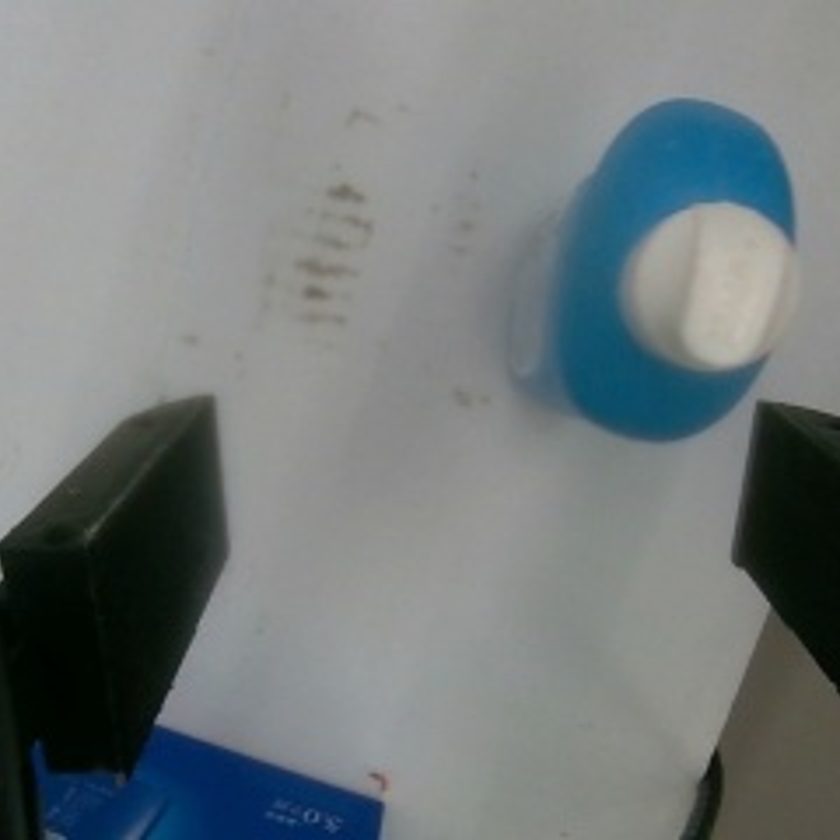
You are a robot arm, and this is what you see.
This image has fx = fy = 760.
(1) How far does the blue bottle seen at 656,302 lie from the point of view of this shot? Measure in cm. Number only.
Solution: 14.8
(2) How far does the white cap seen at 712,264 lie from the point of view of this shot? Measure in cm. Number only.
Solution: 14.2
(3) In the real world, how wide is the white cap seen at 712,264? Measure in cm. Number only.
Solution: 3.1
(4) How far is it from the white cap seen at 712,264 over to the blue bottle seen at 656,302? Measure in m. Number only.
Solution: 0.012
